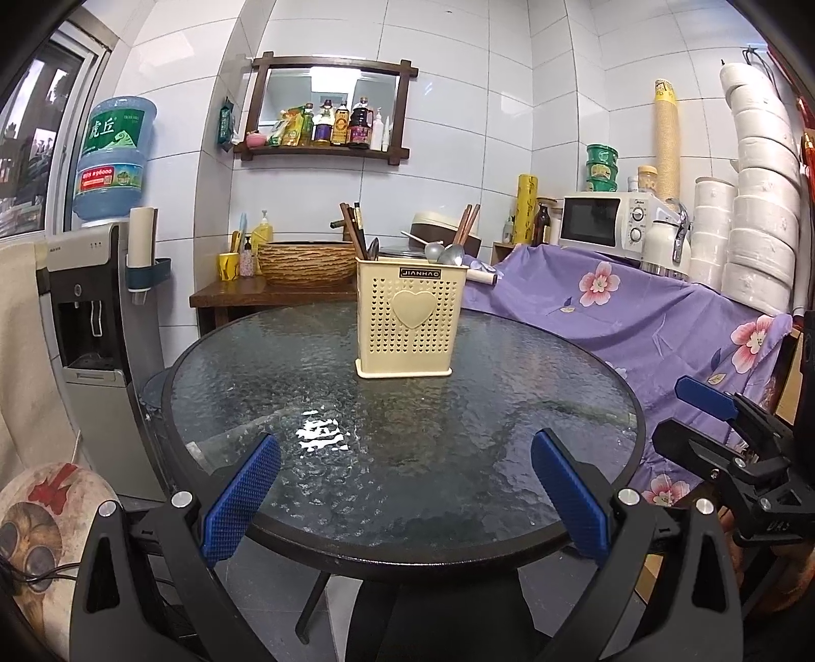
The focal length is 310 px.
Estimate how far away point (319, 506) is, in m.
0.206
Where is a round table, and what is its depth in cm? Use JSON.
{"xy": [325, 514], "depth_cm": 20.0}
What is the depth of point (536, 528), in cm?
19.3
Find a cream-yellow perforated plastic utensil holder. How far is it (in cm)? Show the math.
Pixel: (410, 316)
Opposite edges: (410, 376), (412, 260)
Apparent size = sqrt((412 - 410)^2 + (376 - 260)^2) = 116 px
Physical size ≈ 15.7 cm
Depth = focal length * physical size / apparent size = 310 * 15.7 / 116 = 42.0 cm
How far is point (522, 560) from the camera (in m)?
0.173
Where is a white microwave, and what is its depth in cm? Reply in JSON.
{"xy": [606, 221], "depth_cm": 90.7}
